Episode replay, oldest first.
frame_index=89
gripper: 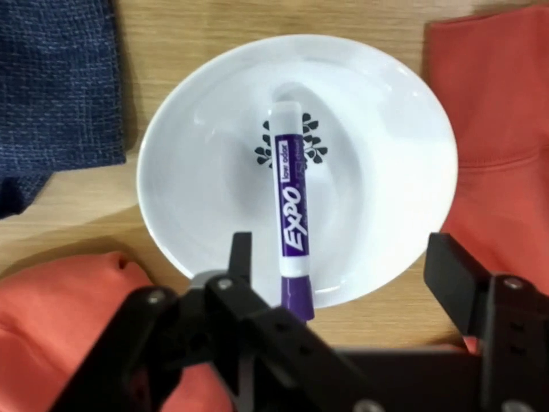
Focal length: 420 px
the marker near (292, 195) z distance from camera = 8.7 inches
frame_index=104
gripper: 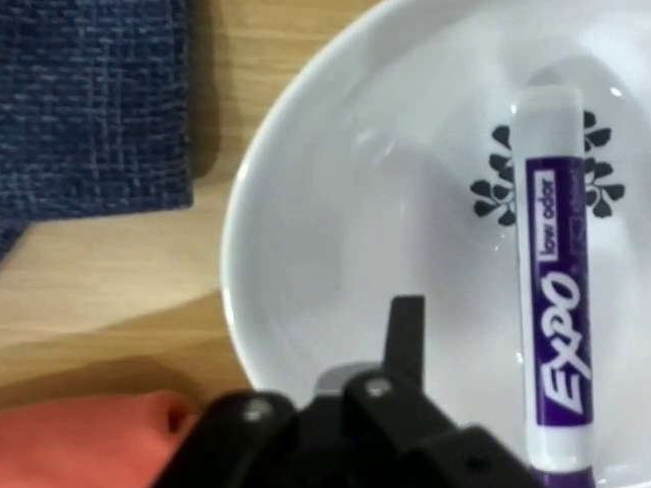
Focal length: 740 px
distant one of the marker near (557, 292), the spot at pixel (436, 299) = the spot at pixel (436, 299)
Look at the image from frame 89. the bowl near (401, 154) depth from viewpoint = 8.4 inches
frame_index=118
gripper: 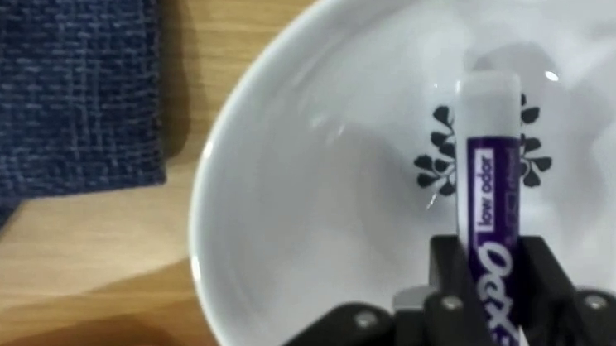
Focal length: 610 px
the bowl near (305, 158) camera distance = 6.6 inches
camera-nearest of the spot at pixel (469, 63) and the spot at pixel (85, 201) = the spot at pixel (469, 63)
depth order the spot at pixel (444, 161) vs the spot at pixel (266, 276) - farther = the spot at pixel (444, 161)
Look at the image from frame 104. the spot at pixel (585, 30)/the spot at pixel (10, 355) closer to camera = the spot at pixel (585, 30)
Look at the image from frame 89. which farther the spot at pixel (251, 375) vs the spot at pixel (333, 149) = the spot at pixel (333, 149)
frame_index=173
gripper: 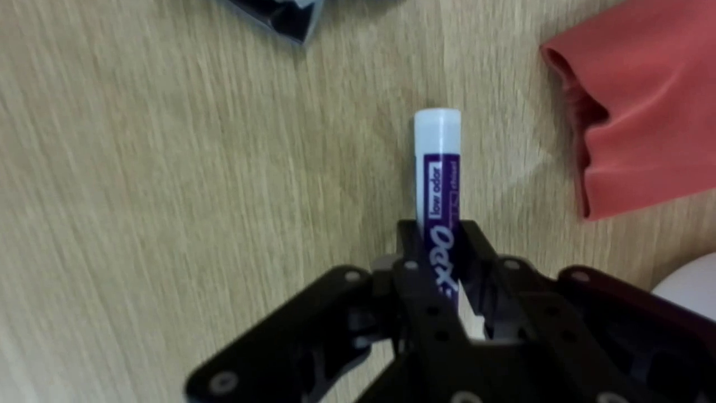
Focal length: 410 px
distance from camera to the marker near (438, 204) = 6.3 inches
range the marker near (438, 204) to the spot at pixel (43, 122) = 5.8 inches
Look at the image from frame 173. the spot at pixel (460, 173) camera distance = 6.4 inches
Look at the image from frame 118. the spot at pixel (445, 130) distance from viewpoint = 7.2 inches
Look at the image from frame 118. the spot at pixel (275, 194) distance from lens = 6.4 inches
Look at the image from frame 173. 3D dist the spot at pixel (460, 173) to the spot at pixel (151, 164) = 4.7 inches
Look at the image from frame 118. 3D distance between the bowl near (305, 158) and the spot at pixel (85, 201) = 3.3 inches
